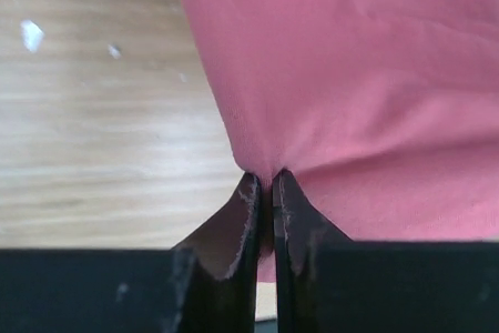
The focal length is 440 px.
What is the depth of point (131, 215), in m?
0.300
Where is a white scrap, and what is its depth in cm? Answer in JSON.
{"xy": [32, 33], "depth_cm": 25.6}
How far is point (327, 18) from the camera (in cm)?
26.8
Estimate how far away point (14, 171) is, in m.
0.272
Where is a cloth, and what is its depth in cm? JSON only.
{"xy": [405, 6], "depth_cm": 28.9}
